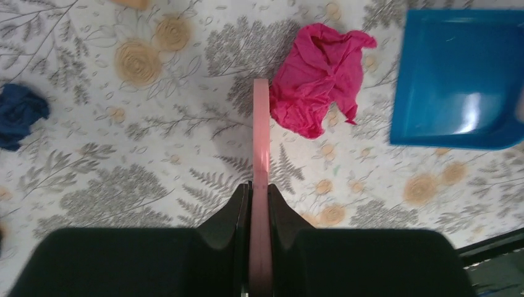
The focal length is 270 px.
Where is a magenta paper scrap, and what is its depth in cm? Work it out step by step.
Location: (321, 78)
Edge pixels: (304, 137), (333, 29)
Apparent size = sqrt((333 - 304)**2 + (137 - 29)**2) = 112 px
Actual size ~ 9.2 cm
Distance from the camera = focal length * actual size / apparent size = 270 * 9.2 / 112 = 22.2 cm
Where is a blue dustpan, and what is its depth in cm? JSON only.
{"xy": [460, 77], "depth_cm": 25.3}
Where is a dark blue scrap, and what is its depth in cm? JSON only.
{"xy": [20, 114], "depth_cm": 22.1}
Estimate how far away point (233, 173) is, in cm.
27.9
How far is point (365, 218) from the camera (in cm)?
31.5
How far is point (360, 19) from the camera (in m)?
0.24
